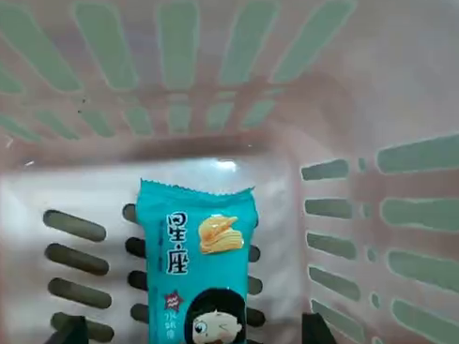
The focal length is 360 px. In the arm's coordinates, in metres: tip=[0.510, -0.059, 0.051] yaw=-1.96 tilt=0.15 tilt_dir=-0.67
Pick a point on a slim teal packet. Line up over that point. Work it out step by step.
Slim teal packet: at (196, 302)
Going straight down, the gripper lands at: (198, 312)
Gap right in the image ≈ -0.001 m
Gap up in the image ≈ 0.005 m
Image right, in the arm's axes = (cos(yaw), sin(yaw)) = (cos(-1.96), sin(-1.96)) = (-0.379, -0.925)
Image up, in the arm's axes = (-sin(yaw), cos(yaw)) = (0.925, -0.379)
Move = gap right * image right + gap up * image up = -0.001 * (-0.379, -0.925) + 0.005 * (0.925, -0.379) = (0.005, -0.001) m
New position = tip + move = (0.510, -0.059) + (0.005, -0.001) = (0.515, -0.060) m
Distance to move = sqrt(0.005^2 + (-0.001)^2) = 0.005 m
Lined up before the move (within 0.02 m)? 0.005 < 0.02, so yes
